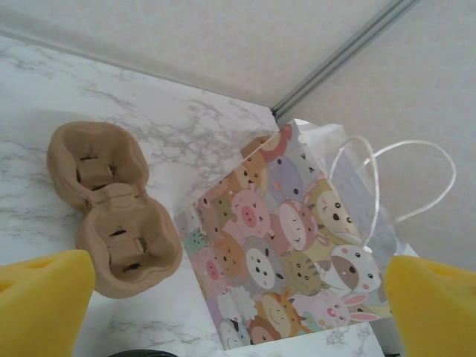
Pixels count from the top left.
- Exercise: find the lateral displacement from the fingertips to the bag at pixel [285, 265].
A: right: 5cm
B: left: 5cm
- A
- How much approach distance remains between the fingertips and the bag?
A: 16cm
B: 25cm
- A
